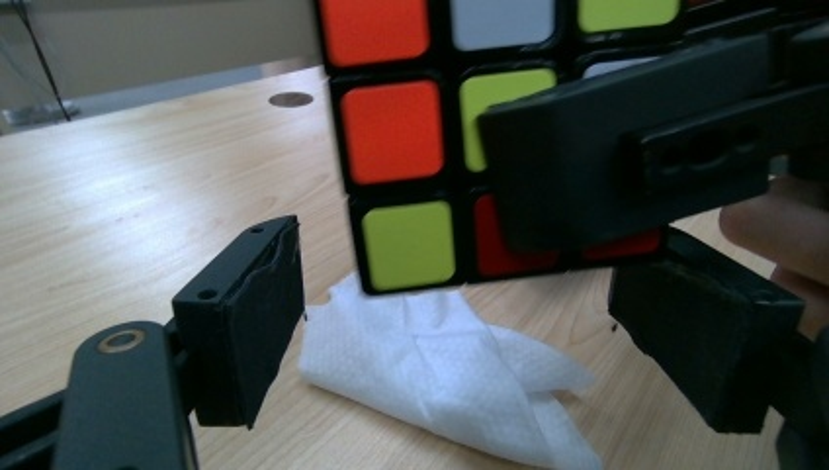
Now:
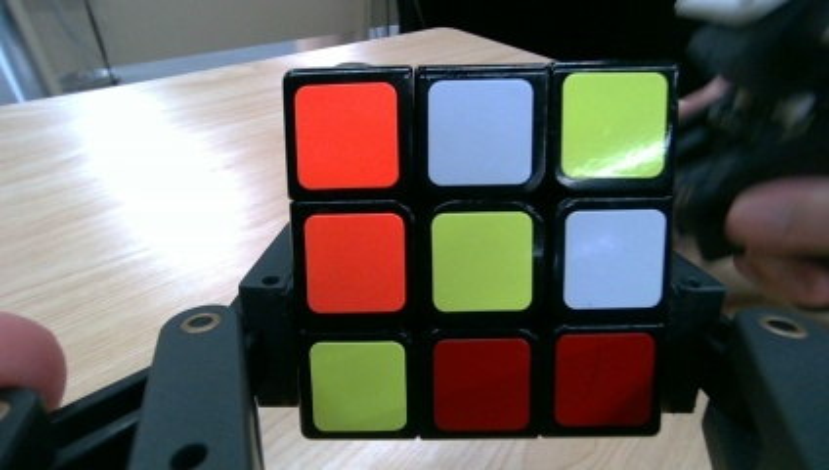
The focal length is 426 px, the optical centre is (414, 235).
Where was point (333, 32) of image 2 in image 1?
[296, 55]
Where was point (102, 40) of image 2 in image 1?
[53, 73]
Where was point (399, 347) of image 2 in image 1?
moved
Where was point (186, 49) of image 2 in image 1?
[144, 79]
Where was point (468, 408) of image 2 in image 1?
moved
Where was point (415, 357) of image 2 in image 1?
moved
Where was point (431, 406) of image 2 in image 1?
moved
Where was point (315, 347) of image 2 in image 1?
moved
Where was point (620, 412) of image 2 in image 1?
moved
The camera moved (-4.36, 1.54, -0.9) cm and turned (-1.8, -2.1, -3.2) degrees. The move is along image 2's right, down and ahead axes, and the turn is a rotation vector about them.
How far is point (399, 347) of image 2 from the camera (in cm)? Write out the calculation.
Same point in image 1: it moved, so can't triangulate
Estimated depth ≈ 7.1 cm
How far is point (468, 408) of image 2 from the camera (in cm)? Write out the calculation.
Same point in image 1: it moved, so can't triangulate
Estimated depth ≈ 7.2 cm
